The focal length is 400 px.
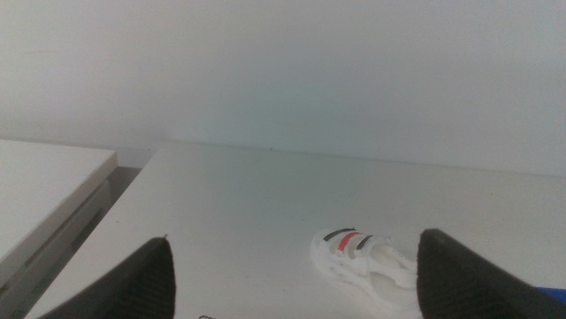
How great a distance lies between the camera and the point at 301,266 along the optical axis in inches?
16.02

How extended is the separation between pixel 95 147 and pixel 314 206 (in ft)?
1.291

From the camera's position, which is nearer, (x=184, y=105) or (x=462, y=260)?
(x=462, y=260)

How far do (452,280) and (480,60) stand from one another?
57.2cm

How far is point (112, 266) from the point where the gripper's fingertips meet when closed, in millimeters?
320

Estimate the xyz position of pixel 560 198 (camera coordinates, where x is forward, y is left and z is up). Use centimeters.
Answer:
(60.7, -41.9, -5.8)

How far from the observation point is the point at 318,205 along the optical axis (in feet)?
1.698

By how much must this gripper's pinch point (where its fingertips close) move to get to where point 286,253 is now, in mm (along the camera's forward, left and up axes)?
(302, -1, -68)

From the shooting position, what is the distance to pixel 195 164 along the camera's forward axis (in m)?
0.594

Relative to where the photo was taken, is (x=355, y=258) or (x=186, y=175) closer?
(x=355, y=258)

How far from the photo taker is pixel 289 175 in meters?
0.587

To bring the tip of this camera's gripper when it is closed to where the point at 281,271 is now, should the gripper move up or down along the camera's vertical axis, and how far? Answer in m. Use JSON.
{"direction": "down", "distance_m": 0.080}

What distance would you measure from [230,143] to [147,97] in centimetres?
14.8

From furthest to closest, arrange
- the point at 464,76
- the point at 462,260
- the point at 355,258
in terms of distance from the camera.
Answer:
the point at 464,76
the point at 355,258
the point at 462,260

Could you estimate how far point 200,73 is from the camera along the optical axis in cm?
61.2

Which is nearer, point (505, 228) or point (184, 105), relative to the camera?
point (505, 228)

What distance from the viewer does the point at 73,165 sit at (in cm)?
57.0

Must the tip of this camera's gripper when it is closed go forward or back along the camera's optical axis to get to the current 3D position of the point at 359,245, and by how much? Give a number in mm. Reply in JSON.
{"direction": "forward", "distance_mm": 263}

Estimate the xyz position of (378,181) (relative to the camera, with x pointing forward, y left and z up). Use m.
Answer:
(0.599, -0.143, -0.032)

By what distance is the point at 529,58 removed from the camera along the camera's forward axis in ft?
1.905

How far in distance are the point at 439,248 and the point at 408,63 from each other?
0.531 m

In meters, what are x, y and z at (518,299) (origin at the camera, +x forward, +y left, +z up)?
(0.079, -0.046, -0.027)

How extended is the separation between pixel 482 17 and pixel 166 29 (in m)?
0.446

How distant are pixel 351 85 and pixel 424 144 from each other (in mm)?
158

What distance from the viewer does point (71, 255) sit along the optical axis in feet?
1.647

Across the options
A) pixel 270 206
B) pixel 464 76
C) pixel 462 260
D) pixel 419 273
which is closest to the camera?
pixel 462 260

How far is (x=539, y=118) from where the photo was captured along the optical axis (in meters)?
0.624
